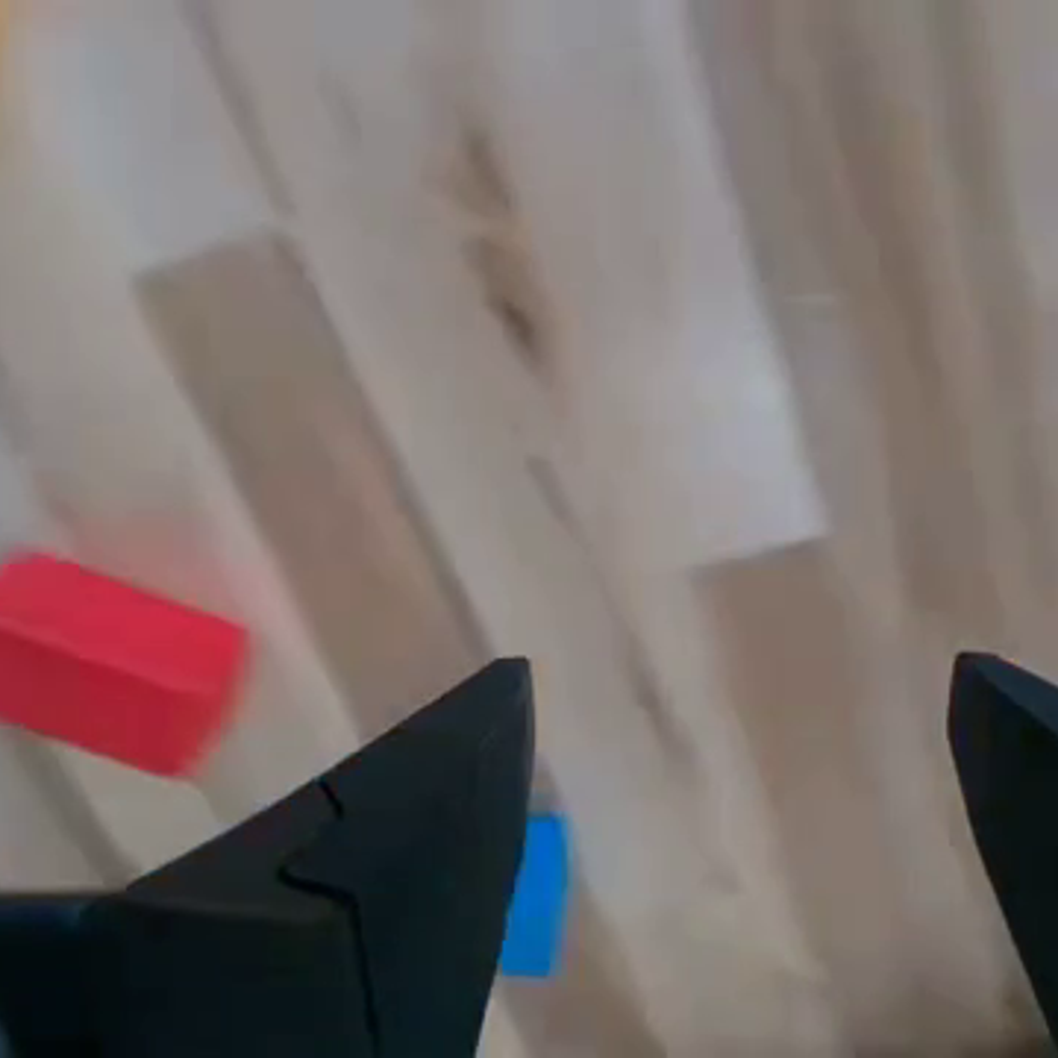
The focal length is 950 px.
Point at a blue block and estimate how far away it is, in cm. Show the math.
Location: (536, 912)
Edge pixels: (526, 977), (553, 815)
Apparent size = √((553 − 526)² + (977 − 815)²) = 164 px
True size ≈ 4.1 cm
Depth = focal length × true size ÷ apparent size = 950 × 4.1 ÷ 164 = 23.7 cm
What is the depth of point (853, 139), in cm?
18.8
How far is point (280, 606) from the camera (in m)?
0.242
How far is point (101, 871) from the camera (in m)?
0.285
